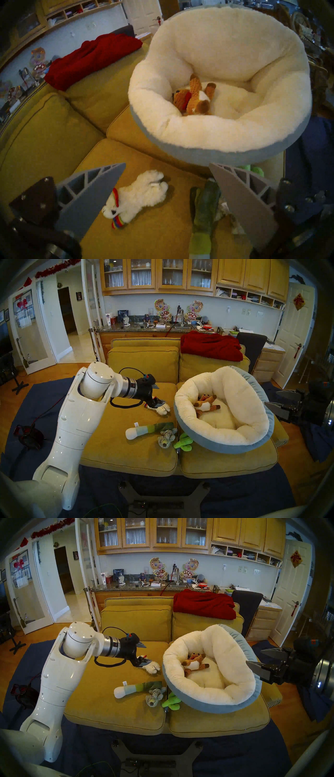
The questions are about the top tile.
How much distance separates the camera from the lamb at pixel 139,196? Roughly is fine. I'd say 28 centimeters.
Camera-to-spot at pixel 102,245 range? Roughly is fine. I'd say 25 centimeters.
What's farther from the viewpoint: the spot at pixel 217,124 or the spot at pixel 233,209? It would be the spot at pixel 217,124.
I need to know: is the spot at pixel 71,130 nearer the camera than the spot at pixel 242,203 is? no
What's the camera's distance to the spot at pixel 245,95? Roughly is fine. I'd say 37 centimeters.
is the spot at pixel 177,198 further away than 15 centimeters from cam yes
Straight-line distance, the lamb at pixel 139,196 to the spot at pixel 177,198? Roughly is fine. 9 centimeters
